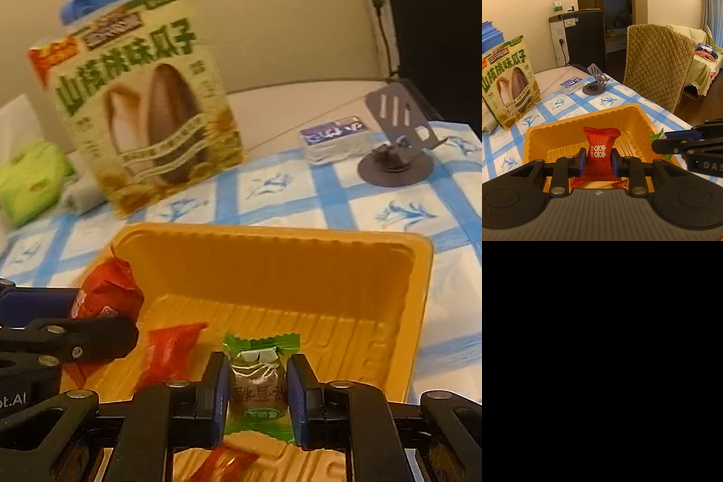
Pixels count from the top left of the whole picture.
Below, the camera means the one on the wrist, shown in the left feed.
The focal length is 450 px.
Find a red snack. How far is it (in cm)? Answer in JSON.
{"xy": [169, 350], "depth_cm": 31.8}
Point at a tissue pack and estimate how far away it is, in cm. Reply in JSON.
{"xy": [31, 178], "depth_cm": 62.2}
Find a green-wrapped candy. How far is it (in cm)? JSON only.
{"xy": [258, 382], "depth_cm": 13.0}
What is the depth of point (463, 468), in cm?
6.1
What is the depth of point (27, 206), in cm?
62.5
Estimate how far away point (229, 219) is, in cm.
48.4
